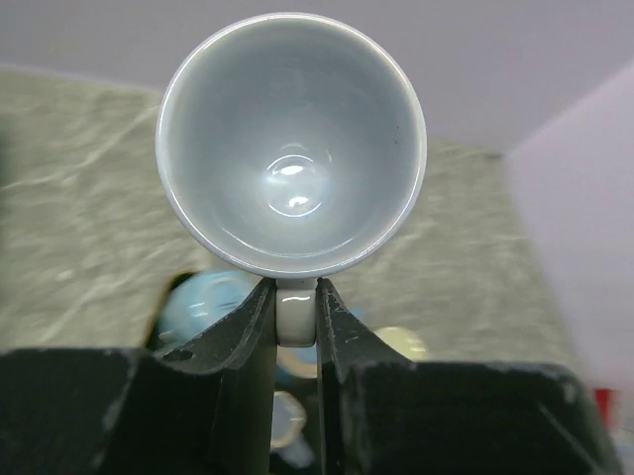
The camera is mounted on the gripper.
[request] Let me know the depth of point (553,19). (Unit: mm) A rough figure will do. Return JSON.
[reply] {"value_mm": 558}
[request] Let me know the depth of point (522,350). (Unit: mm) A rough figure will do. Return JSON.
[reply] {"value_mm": 641}
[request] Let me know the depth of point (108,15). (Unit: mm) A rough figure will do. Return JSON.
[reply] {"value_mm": 445}
